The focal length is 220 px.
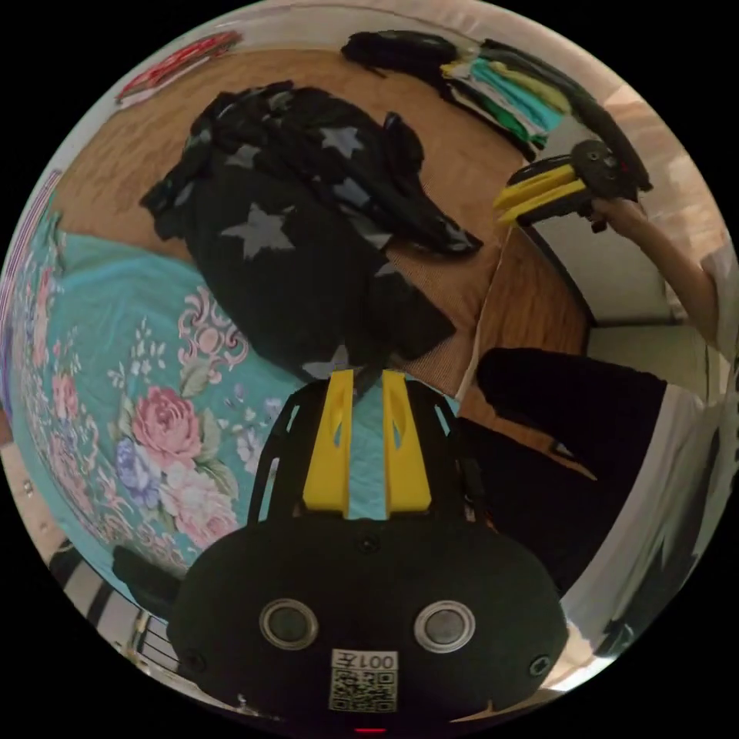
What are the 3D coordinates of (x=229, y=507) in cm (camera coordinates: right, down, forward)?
(-21.7, 19.8, 25.1)

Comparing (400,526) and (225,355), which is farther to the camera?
(225,355)

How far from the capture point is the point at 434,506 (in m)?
0.061

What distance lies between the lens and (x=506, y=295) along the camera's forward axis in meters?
1.101

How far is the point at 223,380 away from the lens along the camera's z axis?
0.245 m

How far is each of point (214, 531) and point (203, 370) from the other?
0.268 metres

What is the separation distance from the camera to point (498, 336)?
109.6 centimetres

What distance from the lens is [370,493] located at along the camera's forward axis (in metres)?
0.289

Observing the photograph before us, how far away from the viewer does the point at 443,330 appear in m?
0.272

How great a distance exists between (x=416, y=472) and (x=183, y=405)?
12.67 inches

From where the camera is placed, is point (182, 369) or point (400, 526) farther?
point (182, 369)

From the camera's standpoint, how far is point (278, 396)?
0.855 ft

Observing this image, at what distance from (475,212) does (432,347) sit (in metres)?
0.294

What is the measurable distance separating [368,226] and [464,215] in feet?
0.626

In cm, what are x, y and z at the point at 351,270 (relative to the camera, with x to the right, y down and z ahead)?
(-2.5, -12.9, 24.5)

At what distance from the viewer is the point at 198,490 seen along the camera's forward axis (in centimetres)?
23.9

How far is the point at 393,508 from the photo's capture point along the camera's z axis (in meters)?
0.061

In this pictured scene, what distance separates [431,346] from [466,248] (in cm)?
16.5

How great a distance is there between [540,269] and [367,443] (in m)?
1.735

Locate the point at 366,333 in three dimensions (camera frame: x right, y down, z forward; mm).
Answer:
(-7, -53, 261)

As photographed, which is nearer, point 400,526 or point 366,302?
point 400,526
